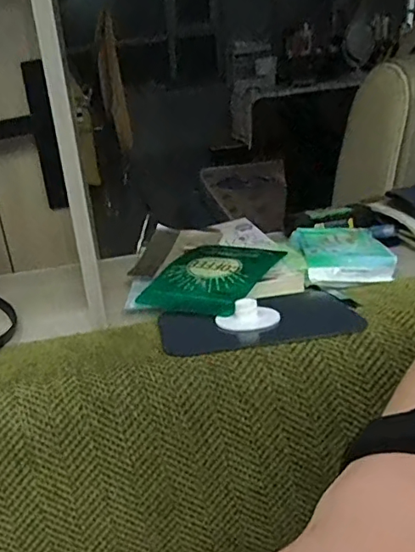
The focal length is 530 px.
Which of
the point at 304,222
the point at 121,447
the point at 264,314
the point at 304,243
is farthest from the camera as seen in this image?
the point at 304,222

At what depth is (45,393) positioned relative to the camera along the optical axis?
1.345 ft

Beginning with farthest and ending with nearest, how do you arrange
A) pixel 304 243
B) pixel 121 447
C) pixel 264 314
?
pixel 304 243, pixel 264 314, pixel 121 447

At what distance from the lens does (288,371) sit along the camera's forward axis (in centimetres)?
43.4

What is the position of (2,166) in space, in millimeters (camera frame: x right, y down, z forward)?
(-308, -164, 771)

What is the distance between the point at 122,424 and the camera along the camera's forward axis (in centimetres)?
40.5

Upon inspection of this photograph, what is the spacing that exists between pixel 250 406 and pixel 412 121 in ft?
1.87

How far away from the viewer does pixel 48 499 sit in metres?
0.39

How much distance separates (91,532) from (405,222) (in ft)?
1.77

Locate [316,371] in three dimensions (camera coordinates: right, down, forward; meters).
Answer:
(0.087, 0.079, 0.438)

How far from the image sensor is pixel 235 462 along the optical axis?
421mm

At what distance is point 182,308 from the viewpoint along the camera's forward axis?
21.20 inches

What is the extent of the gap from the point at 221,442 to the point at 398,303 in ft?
0.72

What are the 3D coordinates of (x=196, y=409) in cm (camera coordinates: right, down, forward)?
(-0.9, 10.6, 41.5)

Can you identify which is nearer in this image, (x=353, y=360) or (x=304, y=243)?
(x=353, y=360)

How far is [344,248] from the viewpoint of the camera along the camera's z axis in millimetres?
634

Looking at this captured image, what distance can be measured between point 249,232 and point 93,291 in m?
0.27

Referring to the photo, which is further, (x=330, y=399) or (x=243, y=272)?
(x=243, y=272)

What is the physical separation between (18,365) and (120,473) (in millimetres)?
141

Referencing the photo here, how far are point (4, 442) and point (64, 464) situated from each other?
50 mm

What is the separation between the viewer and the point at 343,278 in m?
0.61

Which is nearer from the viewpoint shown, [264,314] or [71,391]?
[71,391]

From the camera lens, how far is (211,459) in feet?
1.37
